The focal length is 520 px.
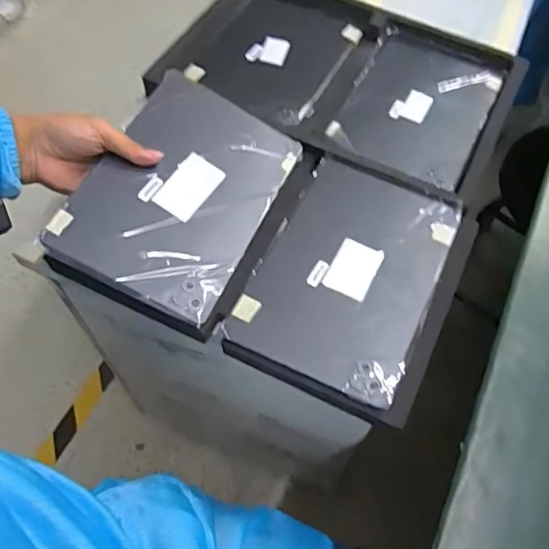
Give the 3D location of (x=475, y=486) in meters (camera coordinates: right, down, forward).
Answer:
(0.138, 0.146, 0.343)

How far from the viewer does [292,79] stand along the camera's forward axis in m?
0.70

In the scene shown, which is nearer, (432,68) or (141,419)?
(432,68)

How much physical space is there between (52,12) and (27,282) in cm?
98.4

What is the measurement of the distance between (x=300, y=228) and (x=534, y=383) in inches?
11.01

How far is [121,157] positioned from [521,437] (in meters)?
0.43

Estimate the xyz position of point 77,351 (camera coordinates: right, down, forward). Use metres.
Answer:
(-0.427, 0.168, 1.155)

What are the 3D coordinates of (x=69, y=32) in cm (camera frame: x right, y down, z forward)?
(-64.5, -76.2, 173.8)

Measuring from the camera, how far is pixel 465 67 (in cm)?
71.4

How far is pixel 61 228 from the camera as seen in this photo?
49.1 cm

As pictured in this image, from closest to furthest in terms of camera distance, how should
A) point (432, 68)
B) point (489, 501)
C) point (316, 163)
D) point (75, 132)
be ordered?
point (489, 501)
point (75, 132)
point (316, 163)
point (432, 68)

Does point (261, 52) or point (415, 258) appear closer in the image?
point (415, 258)

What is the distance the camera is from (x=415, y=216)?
1.852ft

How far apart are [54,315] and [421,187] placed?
90.5 cm

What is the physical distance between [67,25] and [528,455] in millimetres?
1849

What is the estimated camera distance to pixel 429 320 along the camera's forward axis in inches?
19.96

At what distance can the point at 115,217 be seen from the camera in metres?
0.51

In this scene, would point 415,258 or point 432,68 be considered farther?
point 432,68

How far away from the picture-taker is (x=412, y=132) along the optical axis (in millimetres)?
655

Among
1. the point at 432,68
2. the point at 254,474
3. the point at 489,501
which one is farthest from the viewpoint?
the point at 254,474

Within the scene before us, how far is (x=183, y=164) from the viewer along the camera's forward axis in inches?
21.75

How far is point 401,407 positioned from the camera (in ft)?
1.50

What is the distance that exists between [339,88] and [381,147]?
109 millimetres
